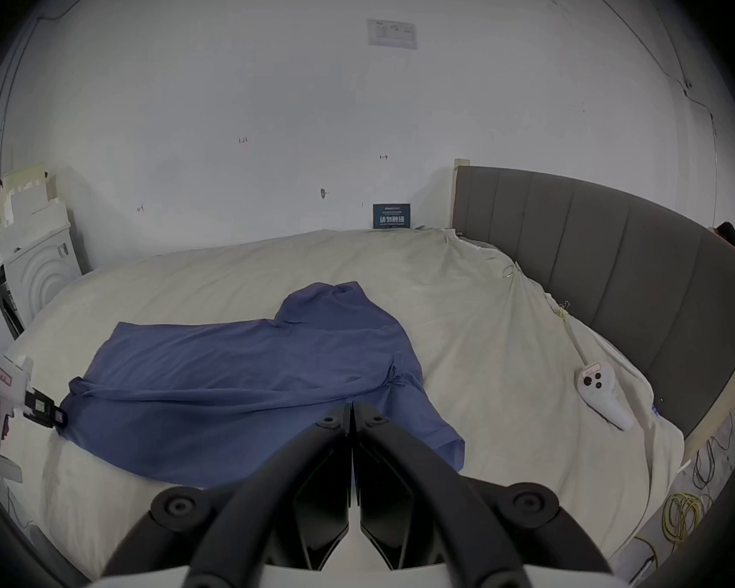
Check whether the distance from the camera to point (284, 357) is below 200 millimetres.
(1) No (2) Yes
1
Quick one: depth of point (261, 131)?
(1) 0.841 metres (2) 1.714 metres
1
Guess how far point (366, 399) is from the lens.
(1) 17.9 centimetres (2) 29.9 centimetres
2
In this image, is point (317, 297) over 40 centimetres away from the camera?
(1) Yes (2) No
1
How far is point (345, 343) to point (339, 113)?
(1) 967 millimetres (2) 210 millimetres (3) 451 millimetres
1
